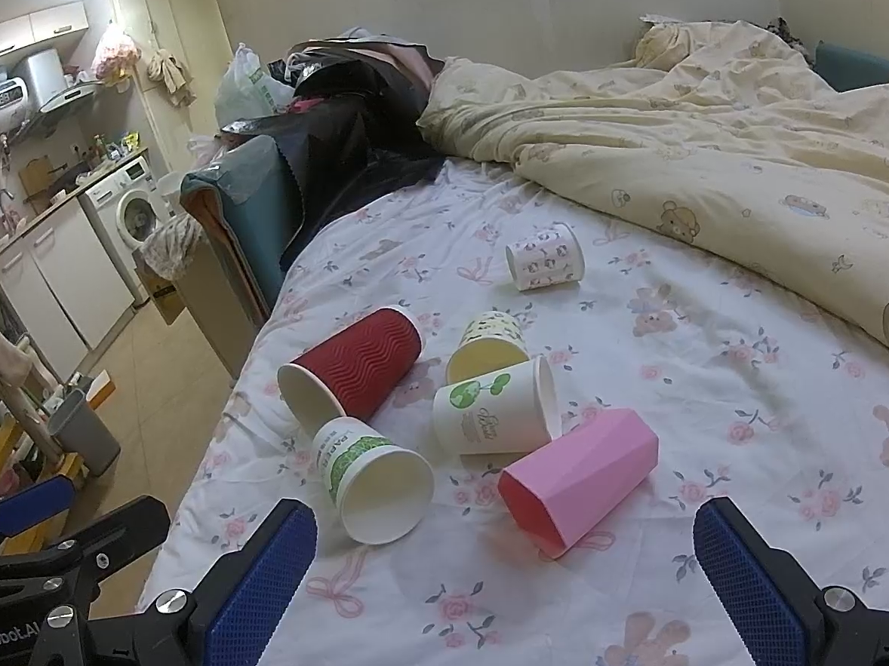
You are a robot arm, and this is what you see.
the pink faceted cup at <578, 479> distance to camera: 10.1 in
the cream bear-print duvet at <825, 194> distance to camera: 16.3 in
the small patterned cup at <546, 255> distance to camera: 18.7 in
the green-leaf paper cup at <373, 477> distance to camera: 11.1 in
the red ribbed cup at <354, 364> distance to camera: 14.2 in
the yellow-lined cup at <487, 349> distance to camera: 13.6 in
